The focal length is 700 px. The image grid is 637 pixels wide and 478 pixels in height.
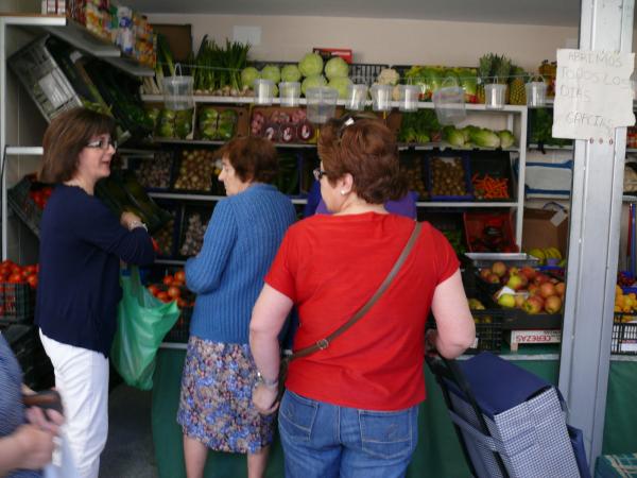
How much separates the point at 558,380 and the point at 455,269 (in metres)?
1.45

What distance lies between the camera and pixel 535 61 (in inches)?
274

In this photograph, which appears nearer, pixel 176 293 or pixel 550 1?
pixel 176 293

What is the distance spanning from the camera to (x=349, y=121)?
7.13ft

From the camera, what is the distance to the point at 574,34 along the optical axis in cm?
687

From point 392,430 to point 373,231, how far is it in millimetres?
563

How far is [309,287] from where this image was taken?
6.38ft

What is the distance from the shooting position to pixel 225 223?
2643 millimetres

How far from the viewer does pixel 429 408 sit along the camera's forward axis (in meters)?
3.24

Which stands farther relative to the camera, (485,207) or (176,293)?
(485,207)

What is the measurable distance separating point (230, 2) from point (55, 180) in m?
3.94

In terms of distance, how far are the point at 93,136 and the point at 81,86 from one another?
1456 mm

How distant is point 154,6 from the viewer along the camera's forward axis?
20.8ft

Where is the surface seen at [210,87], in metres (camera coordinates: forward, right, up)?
(5.90, -0.91, 1.28)

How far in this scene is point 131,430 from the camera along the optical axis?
4.31 meters

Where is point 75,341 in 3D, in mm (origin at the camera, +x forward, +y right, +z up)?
(2658, -922, -389)

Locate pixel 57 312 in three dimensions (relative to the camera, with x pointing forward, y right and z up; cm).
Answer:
(266, -99, -28)

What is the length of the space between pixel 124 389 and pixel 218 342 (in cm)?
263

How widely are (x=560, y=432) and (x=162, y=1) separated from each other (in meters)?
5.25

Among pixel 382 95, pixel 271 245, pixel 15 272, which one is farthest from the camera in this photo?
pixel 382 95

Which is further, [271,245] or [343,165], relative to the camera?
[271,245]

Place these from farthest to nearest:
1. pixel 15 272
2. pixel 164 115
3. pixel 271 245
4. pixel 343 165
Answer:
1. pixel 164 115
2. pixel 15 272
3. pixel 271 245
4. pixel 343 165

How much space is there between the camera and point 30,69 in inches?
152
